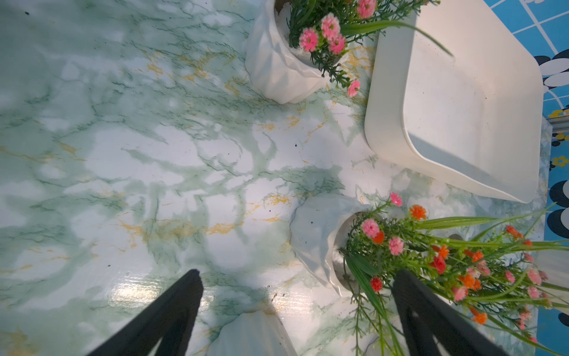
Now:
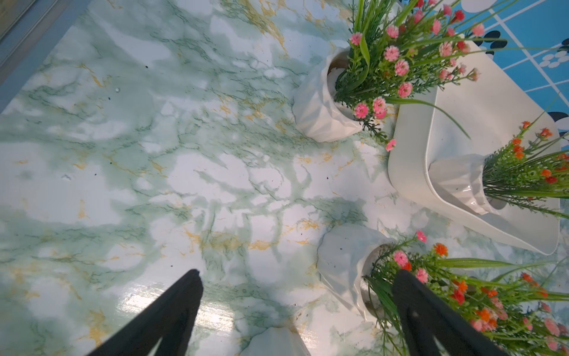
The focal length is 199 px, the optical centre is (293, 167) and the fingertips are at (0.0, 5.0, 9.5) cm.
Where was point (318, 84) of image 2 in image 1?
[264, 22]
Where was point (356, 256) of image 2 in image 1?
[327, 228]
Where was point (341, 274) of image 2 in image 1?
[312, 250]
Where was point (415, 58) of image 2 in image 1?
out of view
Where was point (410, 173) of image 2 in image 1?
[388, 131]
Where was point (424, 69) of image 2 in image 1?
out of view
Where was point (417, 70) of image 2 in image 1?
out of view
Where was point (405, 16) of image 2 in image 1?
out of view
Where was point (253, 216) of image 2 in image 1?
[208, 197]
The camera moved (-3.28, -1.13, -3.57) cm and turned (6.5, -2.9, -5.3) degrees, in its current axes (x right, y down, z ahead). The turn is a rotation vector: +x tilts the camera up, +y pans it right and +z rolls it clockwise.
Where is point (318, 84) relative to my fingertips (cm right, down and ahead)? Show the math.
In image 1: (264, 22)
Lens distortion: small
Without the rotation = (264, 22) rotated by (-6.5, 2.9, 5.3) degrees = (287, 53)
Disparity in x = 287 - 318 = -31 px
Pixels from centre = 287 - 293 = -6 px
Depth = (focal length · move right - pixels from centre · move ahead) / disparity = (199 · (-3.28) - (-6) · (-3.57)) / (-31) = (-652.72 - 21.42) / (-31) = -674.14 / (-31) = 21.7 cm
Right of the camera ≈ 2.6 cm
Down from the camera ≈ -8.5 cm
Offset = (right, down, depth) - fingertips = (2.6, -8.5, 21.7) - (0.0, 5.0, 9.5) = (2.6, -13.5, 12.2) cm
Would closing now pinch that exact spot? no
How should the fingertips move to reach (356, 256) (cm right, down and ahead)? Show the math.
In image 1: (327, 228)
Lens distortion: small
Without the rotation = (327, 228) rotated by (-6.5, 2.9, 5.3) degrees = (332, 258)
Disparity in x = 332 - 356 = -24 px
Pixels from centre = 332 - 293 = 39 px
Depth = (focal length · move right - pixels from centre · move ahead) / disparity = (199 · (-3.28) - 39 · (-3.57)) / (-24) = (-652.72 - (-139.23)) / (-24) = -513.49 / (-24) = 21.4 cm
Right of the camera ≈ 6.7 cm
Down from the camera ≈ 8.9 cm
Offset = (right, down, depth) - fingertips = (6.7, 8.9, 21.4) - (0.0, 5.0, 9.5) = (6.7, 3.9, 11.9) cm
Would closing now pinch that exact spot? no
